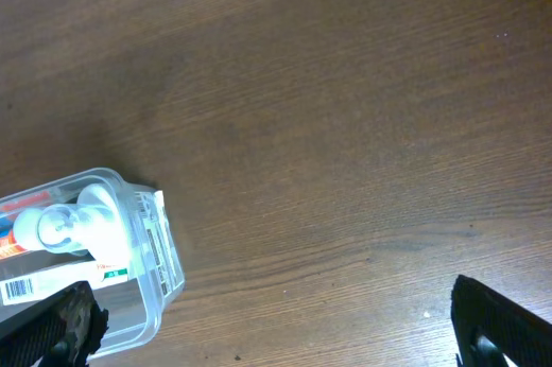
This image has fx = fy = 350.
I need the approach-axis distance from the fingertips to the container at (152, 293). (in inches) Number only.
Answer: 4.9
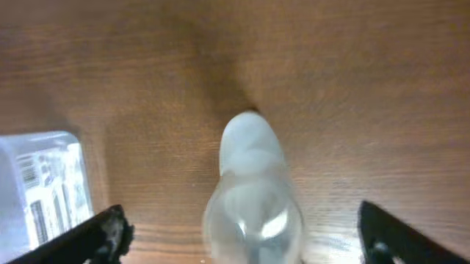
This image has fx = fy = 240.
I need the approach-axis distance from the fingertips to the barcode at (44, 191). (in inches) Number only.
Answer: 2.4
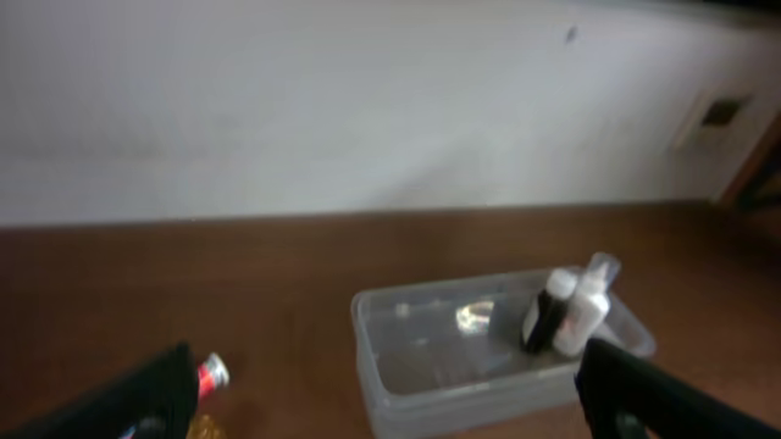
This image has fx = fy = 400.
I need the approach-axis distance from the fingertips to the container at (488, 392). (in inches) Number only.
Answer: 7.3
